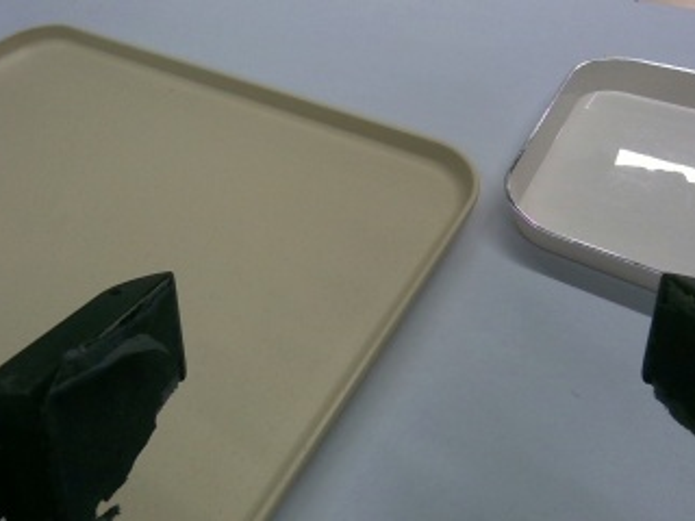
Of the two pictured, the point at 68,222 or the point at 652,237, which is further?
the point at 68,222

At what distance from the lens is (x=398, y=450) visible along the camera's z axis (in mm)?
163

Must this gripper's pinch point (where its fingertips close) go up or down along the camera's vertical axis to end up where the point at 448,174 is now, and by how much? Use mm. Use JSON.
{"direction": "up", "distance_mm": 50}

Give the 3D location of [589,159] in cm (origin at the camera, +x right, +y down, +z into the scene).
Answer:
(12.8, -5.3, 24.2)

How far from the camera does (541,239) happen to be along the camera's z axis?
20.2 centimetres

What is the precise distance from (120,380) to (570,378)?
0.157m

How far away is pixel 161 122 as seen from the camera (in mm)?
298

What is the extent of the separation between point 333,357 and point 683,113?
0.789ft

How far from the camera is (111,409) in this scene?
6.9 centimetres

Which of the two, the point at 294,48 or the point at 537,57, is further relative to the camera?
the point at 294,48

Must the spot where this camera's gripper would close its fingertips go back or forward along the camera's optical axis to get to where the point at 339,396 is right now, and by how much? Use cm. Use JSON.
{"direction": "forward", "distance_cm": 5.5}

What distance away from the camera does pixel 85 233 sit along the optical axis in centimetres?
24.5

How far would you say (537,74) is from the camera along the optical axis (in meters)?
0.299

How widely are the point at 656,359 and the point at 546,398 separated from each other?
0.096 metres

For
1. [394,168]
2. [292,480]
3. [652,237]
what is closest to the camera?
[292,480]

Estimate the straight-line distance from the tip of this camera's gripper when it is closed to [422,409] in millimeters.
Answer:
77

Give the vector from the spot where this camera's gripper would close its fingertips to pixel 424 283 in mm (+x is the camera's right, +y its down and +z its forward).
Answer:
(18, 3, 86)

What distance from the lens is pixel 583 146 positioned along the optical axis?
0.248 meters

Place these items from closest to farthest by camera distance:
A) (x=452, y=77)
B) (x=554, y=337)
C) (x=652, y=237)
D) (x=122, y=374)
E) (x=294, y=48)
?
(x=122, y=374) → (x=554, y=337) → (x=652, y=237) → (x=452, y=77) → (x=294, y=48)

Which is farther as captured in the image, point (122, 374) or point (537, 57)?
point (537, 57)

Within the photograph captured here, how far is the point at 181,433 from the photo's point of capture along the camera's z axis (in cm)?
17.4

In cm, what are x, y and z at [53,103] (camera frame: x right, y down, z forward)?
(-19.7, -10.6, 32.5)

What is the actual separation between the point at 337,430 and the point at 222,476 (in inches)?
1.64

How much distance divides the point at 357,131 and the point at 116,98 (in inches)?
6.77

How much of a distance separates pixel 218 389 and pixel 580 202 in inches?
7.28

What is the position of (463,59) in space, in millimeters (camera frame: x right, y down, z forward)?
(80, -137, 318)

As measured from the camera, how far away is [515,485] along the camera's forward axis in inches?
6.00
